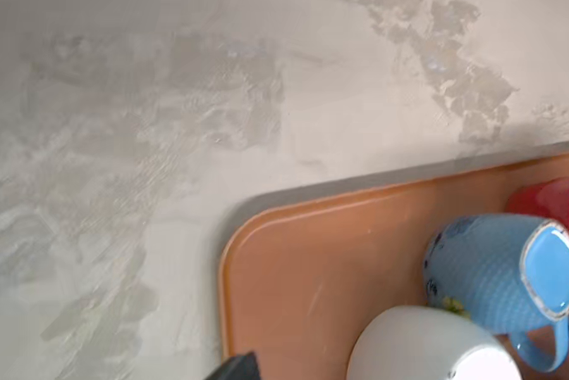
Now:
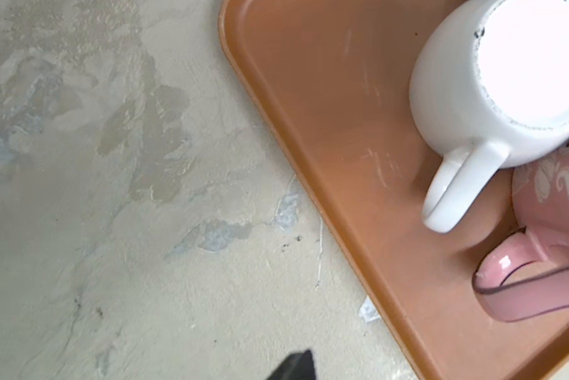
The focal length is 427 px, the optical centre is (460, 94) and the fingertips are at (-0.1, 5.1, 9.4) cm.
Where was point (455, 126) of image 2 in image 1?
out of view
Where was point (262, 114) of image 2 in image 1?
[221, 341]
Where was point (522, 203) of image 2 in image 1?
out of view
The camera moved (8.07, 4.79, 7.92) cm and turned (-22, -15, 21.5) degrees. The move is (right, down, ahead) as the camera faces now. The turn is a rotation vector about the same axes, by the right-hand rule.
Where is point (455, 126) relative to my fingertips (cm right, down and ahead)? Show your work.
In image 1: out of view, so can't triangulate
Depth ≈ 18.2 cm
Right of the camera = (x - centre x) · depth / focal length = (455 - 460) · 18.2 / 427 = -0.2 cm
Down from the camera = (y - centre y) · depth / focal length = (126 - 94) · 18.2 / 427 = 1.4 cm
Offset = (right, down, depth) - fingertips = (-0.2, 1.4, 18.2) - (-0.1, 5.1, 9.4) = (-0.1, -3.7, 8.8) cm
Between the fingers? no
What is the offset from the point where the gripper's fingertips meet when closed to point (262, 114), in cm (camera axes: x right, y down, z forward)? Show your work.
In image 1: (221, 341)
Lens distortion: small
Without the rotation = (221, 341) rotated by (22, 15, -21.5) degrees = (428, 182)
Shift in x = 428 - 262 = 166 px
Pixels from centre = 428 - 460 = -32 px
Depth = (focal length · move right - pixels from centre · move ahead) / shift = (427 · 8.07 - (-32) · 7.92) / 166 = (3445.89 - (-253.44)) / 166 = 3699.33 / 166 = 22.3 cm
Right of the camera = (x - centre x) · depth / focal length = (262 - 460) · 22.3 / 427 = -10.3 cm
Down from the camera = (y - centre y) · depth / focal length = (114 - 94) · 22.3 / 427 = 1.0 cm
Offset = (right, down, depth) - fingertips = (-10.3, 1.0, 22.3) - (-0.1, 5.1, 9.4) = (-10.2, -4.1, 12.9) cm
Between the fingers? no
